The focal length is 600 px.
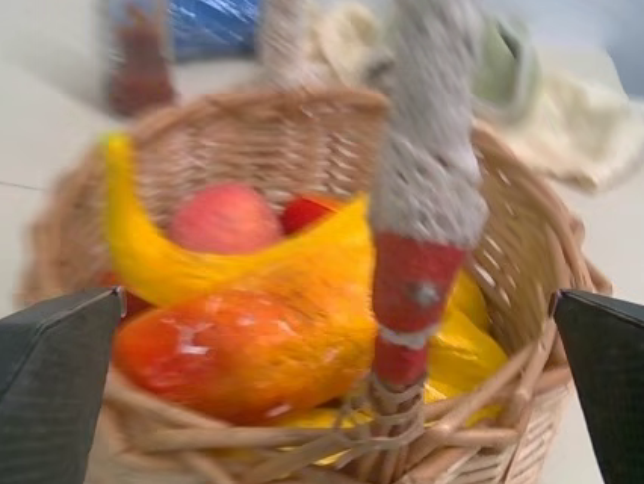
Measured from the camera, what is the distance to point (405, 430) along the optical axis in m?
0.128

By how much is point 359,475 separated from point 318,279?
8.5 cm

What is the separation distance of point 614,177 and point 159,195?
0.346 meters

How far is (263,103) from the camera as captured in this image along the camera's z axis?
0.963ft

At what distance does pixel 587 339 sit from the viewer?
0.302 feet

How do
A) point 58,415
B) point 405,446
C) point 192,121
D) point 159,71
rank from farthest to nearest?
1. point 159,71
2. point 192,121
3. point 405,446
4. point 58,415

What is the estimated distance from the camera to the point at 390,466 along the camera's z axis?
0.451 ft

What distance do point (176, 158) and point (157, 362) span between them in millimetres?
127

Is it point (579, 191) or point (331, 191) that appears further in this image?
point (579, 191)

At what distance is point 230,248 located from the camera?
9.81 inches

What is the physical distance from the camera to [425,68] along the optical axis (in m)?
0.095

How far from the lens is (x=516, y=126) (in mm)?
502

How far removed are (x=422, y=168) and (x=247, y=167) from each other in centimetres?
21.5

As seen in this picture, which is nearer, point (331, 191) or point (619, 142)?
point (331, 191)

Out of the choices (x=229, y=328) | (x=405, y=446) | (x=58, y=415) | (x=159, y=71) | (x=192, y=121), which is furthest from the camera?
(x=159, y=71)

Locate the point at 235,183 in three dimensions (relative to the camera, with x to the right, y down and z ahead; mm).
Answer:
(-41, -27, 278)

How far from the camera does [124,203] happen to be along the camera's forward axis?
0.702 feet

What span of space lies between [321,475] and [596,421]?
70 millimetres

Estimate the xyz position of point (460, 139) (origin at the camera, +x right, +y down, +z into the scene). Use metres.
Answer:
(0.022, -0.016, 0.098)

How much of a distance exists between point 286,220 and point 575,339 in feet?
0.654

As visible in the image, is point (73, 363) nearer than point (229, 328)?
Yes

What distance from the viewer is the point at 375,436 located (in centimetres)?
12.9

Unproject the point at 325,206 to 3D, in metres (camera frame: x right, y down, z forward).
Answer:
(0.002, -0.017, 0.285)
